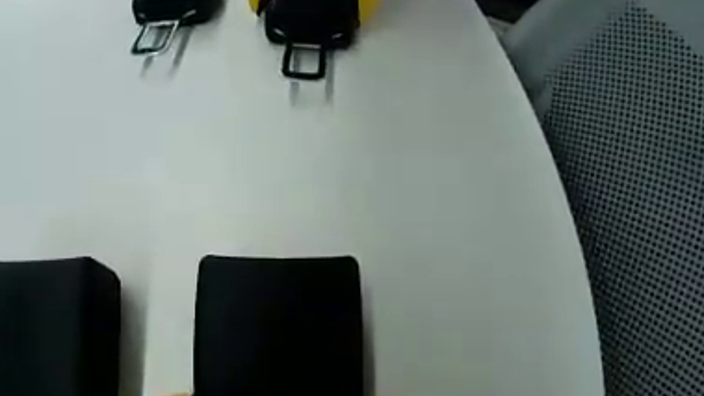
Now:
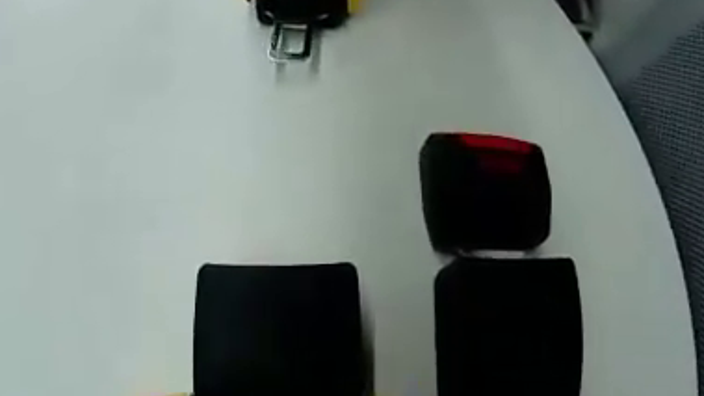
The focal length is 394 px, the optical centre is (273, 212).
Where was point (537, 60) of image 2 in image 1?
[426, 49]
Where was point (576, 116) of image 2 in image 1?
[463, 105]
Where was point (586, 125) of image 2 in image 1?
[474, 115]
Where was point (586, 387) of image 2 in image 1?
out of view
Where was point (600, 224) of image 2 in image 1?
[474, 223]
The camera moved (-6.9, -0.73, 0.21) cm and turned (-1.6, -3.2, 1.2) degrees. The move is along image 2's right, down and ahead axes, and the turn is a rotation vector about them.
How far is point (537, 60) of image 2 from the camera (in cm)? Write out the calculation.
Match in image 1: (426, 49)
Lens distortion: too large to triangulate
Estimated depth ≈ 19.8 cm
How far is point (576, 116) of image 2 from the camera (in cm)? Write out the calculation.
Match in image 1: (463, 105)
Lens distortion: too large to triangulate
Estimated depth ≈ 17.7 cm
